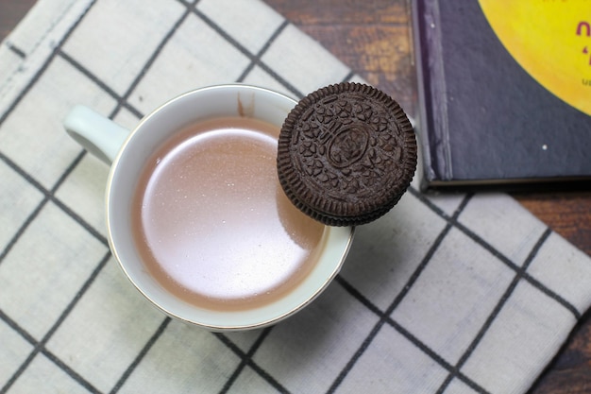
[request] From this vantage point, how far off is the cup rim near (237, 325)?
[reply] It's 12.5 inches away.
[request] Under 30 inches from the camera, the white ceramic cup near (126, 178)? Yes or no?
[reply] Yes.
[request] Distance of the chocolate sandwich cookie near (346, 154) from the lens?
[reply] Roughly 12.3 inches from the viewpoint.
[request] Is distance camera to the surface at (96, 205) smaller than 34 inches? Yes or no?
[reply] Yes.
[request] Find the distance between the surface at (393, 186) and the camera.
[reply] Close to 12.2 inches.
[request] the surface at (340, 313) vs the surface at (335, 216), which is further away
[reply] The surface at (340, 313) is deeper.
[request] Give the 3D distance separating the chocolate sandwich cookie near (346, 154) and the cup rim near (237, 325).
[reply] roughly 2.6 inches
